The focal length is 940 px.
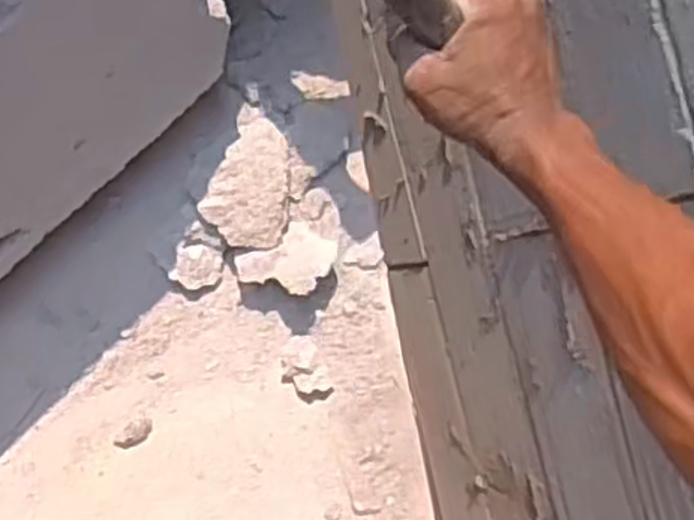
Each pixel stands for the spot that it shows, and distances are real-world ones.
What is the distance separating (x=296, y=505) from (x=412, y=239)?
738 millimetres

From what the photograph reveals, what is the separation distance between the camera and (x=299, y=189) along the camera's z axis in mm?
504

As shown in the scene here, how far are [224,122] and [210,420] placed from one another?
0.159 meters

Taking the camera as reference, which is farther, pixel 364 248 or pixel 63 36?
pixel 364 248

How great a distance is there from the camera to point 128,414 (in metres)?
0.483

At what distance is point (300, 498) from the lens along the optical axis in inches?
19.96

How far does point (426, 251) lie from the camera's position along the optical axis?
1.193 meters

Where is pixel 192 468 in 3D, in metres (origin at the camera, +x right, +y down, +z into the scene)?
(-0.082, 0.109, 0.492)

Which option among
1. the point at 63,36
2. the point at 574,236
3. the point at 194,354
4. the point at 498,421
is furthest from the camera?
the point at 498,421

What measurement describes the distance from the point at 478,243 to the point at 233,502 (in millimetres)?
596

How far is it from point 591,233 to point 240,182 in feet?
0.559

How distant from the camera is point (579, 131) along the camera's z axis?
500 mm

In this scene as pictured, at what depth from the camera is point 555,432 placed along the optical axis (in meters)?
0.972

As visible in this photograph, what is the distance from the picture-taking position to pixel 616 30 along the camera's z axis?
0.692 meters

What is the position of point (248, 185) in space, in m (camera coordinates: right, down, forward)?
(-0.052, -0.038, 0.480)

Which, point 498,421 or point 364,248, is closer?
point 364,248

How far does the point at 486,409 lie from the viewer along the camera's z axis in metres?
1.122

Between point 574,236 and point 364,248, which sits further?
point 364,248

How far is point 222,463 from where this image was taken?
496 millimetres

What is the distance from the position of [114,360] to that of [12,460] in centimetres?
7.2

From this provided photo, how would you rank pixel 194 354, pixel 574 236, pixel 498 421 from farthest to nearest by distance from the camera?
1. pixel 498 421
2. pixel 194 354
3. pixel 574 236

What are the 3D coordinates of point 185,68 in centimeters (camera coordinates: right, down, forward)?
(-7.6, -8.9, 43.1)

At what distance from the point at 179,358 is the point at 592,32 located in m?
0.419
